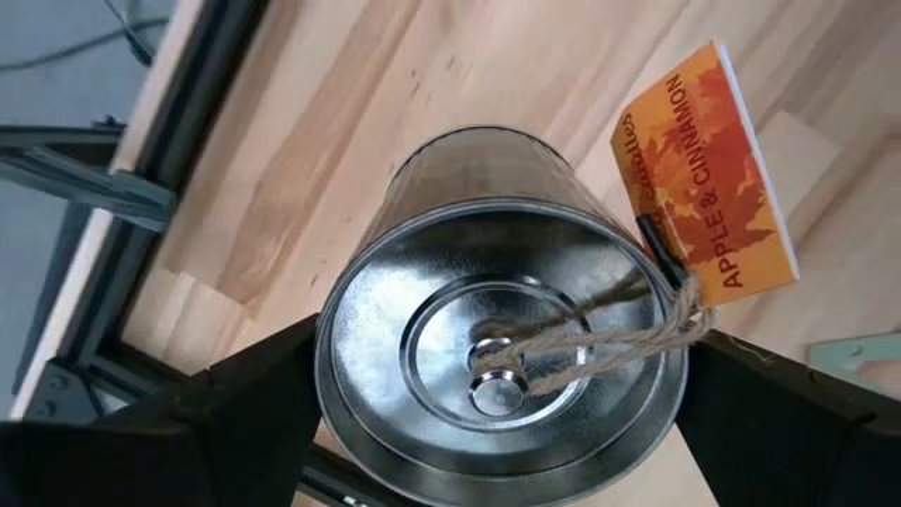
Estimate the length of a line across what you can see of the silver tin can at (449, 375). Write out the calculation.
Physical size ≈ 7.2 cm
Edge pixels: (356, 458), (618, 227)
Apparent size = sqrt((618 - 356)^2 + (458 - 227)^2) = 349 px
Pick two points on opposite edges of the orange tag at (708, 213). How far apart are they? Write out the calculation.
Physical size ≈ 4.6 cm
Edge pixels: (662, 79), (737, 297)
Apparent size = sqrt((737 - 662)^2 + (297 - 79)^2) = 231 px
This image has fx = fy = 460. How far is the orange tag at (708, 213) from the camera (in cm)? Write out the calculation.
Depth = focal length * physical size / apparent size = 460 * 4.6 / 231 = 9.2 cm
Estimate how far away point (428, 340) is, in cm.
8.9
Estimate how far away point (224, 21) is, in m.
0.22
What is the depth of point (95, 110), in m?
1.09
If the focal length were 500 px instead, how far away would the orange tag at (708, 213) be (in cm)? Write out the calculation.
Depth = focal length * physical size / apparent size = 500 * 4.6 / 231 = 10.0 cm
